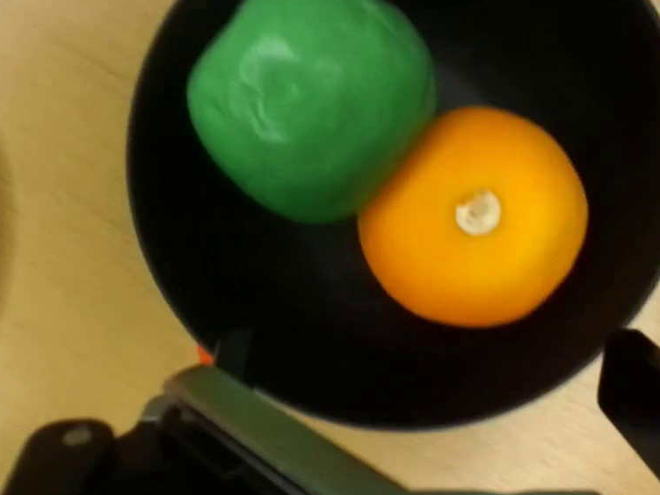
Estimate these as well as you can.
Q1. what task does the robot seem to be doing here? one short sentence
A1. It seems to be putting round, fruit-like items into a black bowl or taking them out.

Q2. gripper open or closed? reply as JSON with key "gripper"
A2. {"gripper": "open"}

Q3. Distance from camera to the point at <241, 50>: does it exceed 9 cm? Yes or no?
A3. Yes

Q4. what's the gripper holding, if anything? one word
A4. nothing

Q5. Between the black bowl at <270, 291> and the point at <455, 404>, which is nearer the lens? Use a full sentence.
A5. In this photo, of the point at <455, 404> and the black bowl at <270, 291>, the one closer to the camera is the point at <455, 404>.

